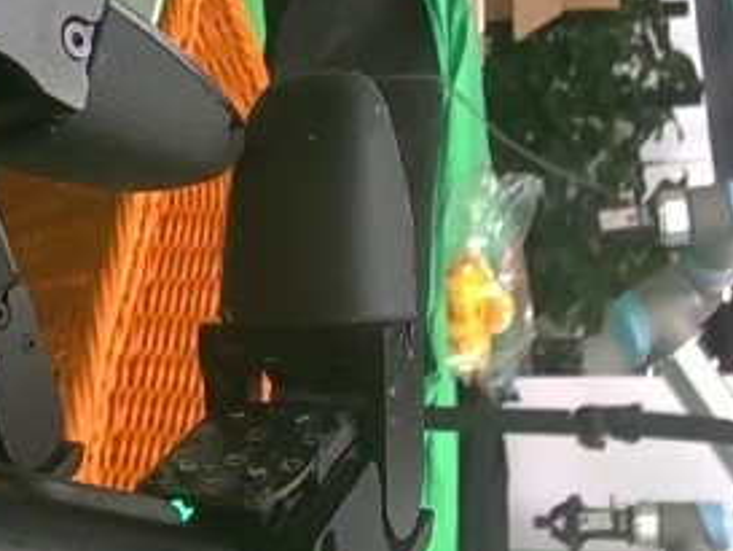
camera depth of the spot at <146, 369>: 0.51 meters
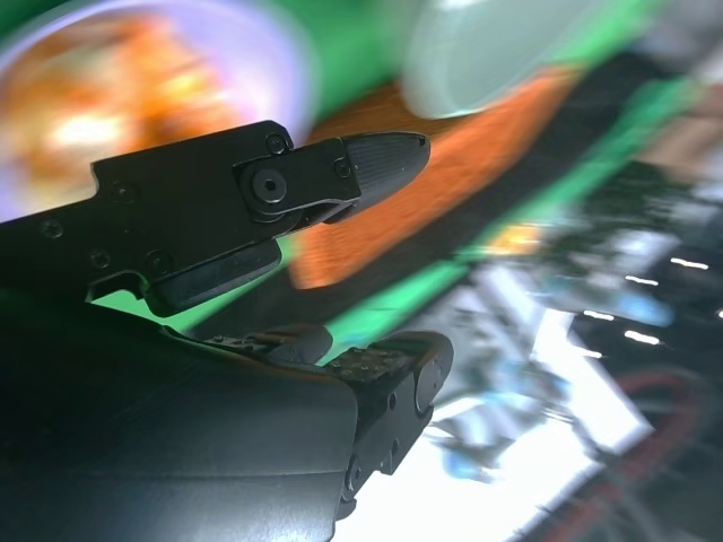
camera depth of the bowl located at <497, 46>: 0.30 meters
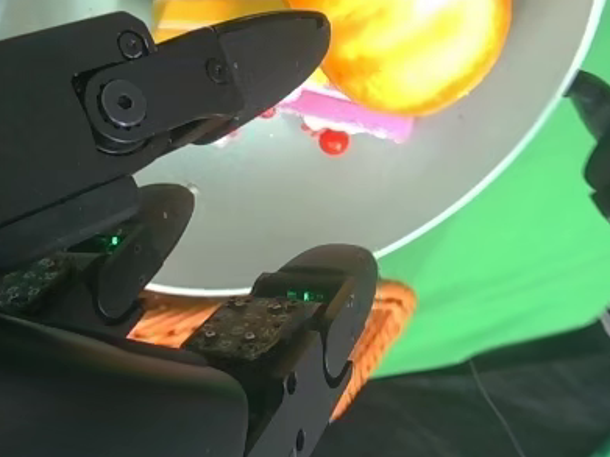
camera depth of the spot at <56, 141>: 0.08 meters
